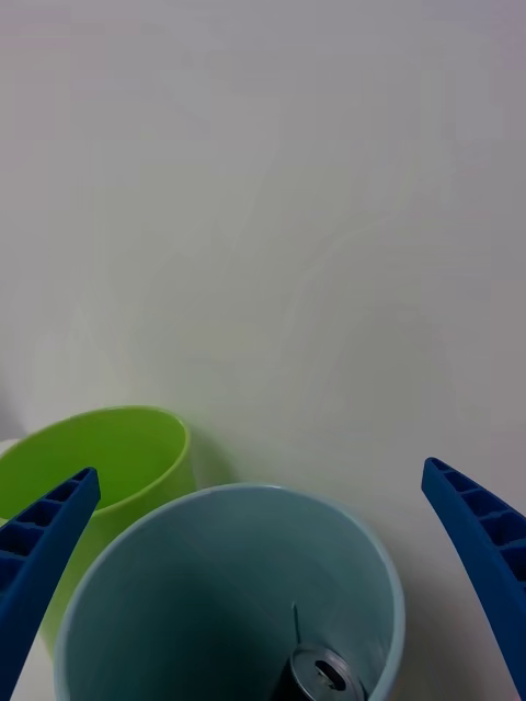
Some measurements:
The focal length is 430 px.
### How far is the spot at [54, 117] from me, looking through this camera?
Looks like 38.9 centimeters.

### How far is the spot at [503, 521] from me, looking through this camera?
Looks like 11.0 centimeters.

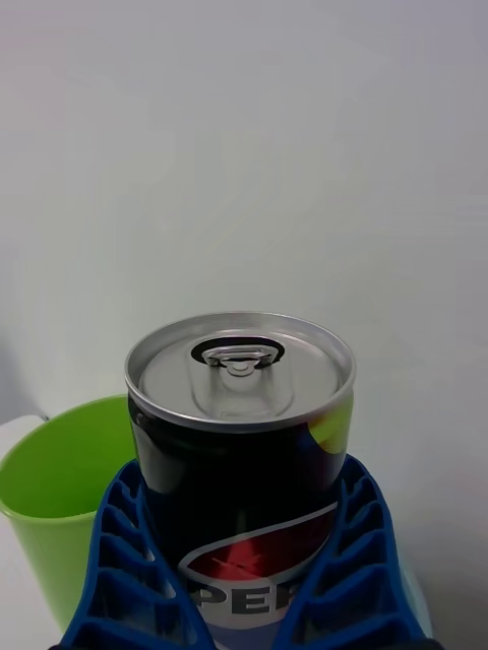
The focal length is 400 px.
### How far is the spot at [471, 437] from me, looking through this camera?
Looks like 26.5 centimeters.

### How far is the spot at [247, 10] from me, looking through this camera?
Looks like 23.7 centimeters.

